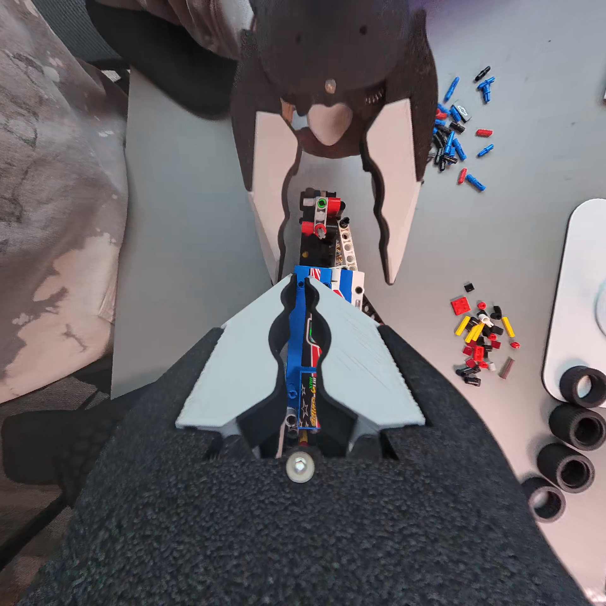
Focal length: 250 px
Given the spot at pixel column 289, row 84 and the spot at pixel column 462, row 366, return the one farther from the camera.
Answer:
the spot at pixel column 462, row 366
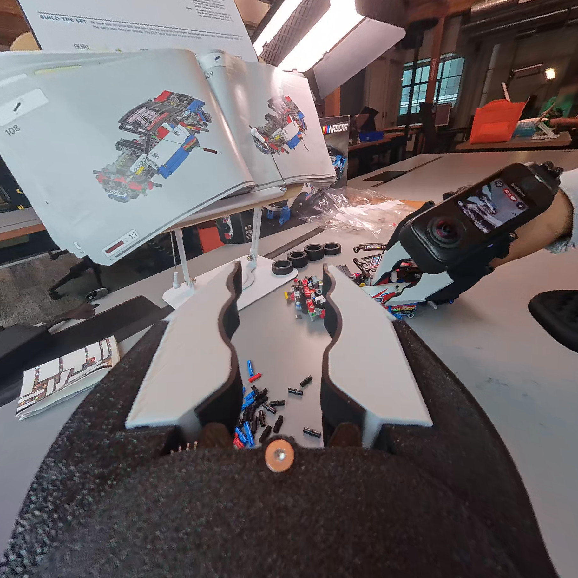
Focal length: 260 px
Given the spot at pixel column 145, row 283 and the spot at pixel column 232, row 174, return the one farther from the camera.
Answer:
the spot at pixel column 145, row 283
